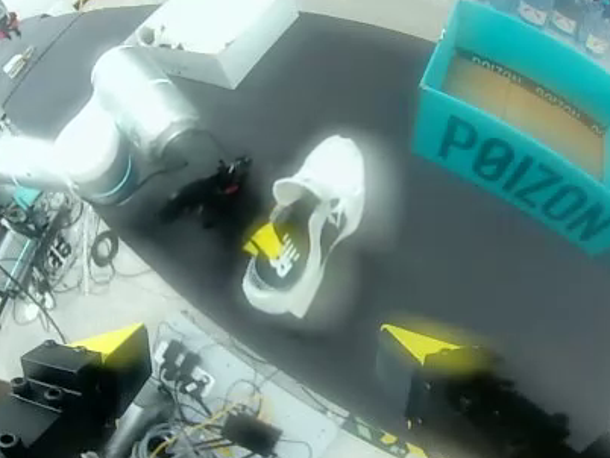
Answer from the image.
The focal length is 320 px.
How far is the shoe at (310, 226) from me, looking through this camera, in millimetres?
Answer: 394 millimetres
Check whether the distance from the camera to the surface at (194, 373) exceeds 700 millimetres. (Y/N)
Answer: Y
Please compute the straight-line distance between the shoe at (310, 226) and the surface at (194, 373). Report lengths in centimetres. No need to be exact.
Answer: 94 centimetres
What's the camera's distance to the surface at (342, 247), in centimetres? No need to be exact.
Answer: 48 centimetres
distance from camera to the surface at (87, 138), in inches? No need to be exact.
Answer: 14 inches
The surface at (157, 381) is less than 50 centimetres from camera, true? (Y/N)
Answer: N
